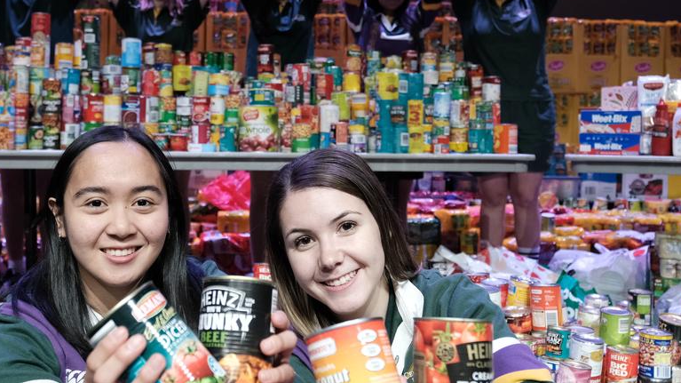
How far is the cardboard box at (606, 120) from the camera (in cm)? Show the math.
Endpoints: (578, 121), (642, 121)
True span ≈ 27.2 cm
Span in the image = 642 − 578 = 64 px
Focal length ≈ 740 px
Distance from the camera = focal length × true span / span in the image = 740 × 27.2 / 64 = 314.5 cm
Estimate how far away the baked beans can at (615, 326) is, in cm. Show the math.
Endpoints: (615, 306), (615, 345)
True span ≈ 11.9 cm
Span in the image = 345 − 306 = 39 px
Distance from the camera = focal length × true span / span in the image = 740 × 11.9 / 39 = 225.8 cm
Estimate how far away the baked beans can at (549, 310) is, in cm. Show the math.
Endpoints: (545, 284), (545, 331)
True span ≈ 14.8 cm
Span in the image = 331 − 284 = 47 px
Distance from the camera = focal length × true span / span in the image = 740 × 14.8 / 47 = 233.0 cm
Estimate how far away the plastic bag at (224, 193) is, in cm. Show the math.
Endpoints: (197, 192), (250, 191)
True span ≈ 37.7 cm
Span in the image = √((250 − 197)² + (192 − 191)²) = 53 px
Distance from the camera = focal length × true span / span in the image = 740 × 37.7 / 53 = 526.4 cm
